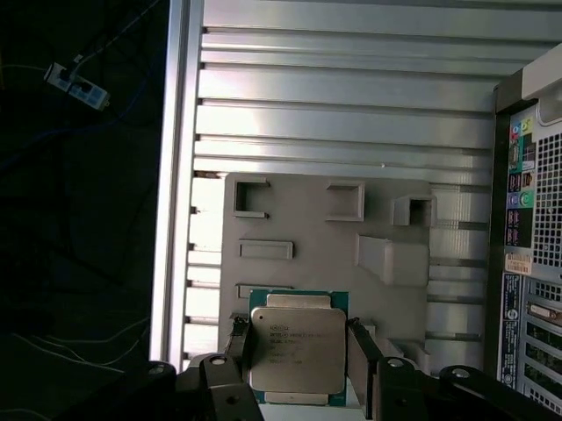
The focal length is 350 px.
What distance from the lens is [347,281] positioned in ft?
1.20

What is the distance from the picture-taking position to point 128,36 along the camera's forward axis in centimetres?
124.2

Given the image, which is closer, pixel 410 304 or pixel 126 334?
pixel 410 304

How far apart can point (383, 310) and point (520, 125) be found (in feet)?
0.74

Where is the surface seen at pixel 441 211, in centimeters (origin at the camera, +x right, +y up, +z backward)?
(17.3, 0.6, -36.9)

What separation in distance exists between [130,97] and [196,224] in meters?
1.06

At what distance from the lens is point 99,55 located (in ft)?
4.08

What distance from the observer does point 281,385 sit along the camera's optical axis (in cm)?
15.1

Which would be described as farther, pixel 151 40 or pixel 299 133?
pixel 151 40

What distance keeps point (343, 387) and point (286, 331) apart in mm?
35

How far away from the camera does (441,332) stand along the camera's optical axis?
36.8cm

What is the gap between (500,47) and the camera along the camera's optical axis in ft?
1.21

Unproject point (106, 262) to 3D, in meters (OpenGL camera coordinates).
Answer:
(-0.614, -0.162, -1.231)

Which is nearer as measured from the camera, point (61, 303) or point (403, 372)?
point (403, 372)

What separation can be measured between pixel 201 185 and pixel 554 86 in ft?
1.09

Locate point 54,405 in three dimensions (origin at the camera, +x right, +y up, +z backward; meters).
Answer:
(-0.819, -0.689, -1.256)

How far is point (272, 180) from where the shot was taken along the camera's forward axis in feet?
1.21

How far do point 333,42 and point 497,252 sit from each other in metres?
0.28

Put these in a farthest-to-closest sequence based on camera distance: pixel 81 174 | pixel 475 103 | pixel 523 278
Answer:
pixel 81 174, pixel 475 103, pixel 523 278

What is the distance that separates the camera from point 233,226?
0.37 metres

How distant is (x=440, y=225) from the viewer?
36.9cm

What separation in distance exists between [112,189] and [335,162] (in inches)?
42.32

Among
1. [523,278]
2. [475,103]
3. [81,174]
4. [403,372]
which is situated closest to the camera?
[403,372]
